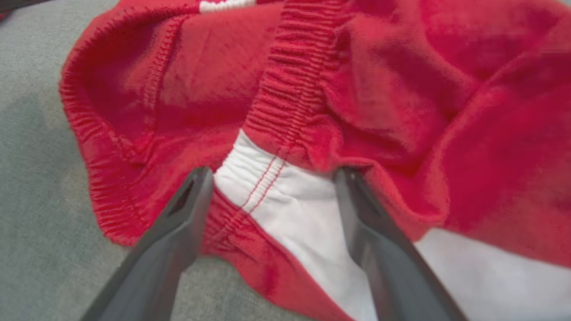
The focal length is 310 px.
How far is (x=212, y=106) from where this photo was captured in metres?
0.116

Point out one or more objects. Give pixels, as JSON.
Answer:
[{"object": "white hem panel", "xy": [288, 200]}]

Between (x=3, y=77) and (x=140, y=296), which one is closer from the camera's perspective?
(x=140, y=296)

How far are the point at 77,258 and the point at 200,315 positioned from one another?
0.069 meters

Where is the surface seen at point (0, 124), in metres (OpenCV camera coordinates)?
(-0.192, -0.024, 0.192)

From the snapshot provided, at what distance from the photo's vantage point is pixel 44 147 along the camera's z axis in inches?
6.73

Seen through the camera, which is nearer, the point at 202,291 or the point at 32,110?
the point at 202,291

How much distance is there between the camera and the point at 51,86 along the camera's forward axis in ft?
0.653

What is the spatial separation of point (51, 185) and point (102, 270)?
60 mm

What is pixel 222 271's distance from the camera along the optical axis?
0.411ft

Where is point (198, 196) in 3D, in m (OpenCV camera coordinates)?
(-0.025, 0.010, 0.090)

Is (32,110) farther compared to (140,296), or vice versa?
(32,110)

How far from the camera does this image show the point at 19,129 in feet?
0.604

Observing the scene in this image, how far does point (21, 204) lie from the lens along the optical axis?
0.520 ft

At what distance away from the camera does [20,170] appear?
0.551 ft

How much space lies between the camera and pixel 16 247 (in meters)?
0.151

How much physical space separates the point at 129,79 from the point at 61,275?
100 millimetres

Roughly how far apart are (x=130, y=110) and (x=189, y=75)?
0.108 feet
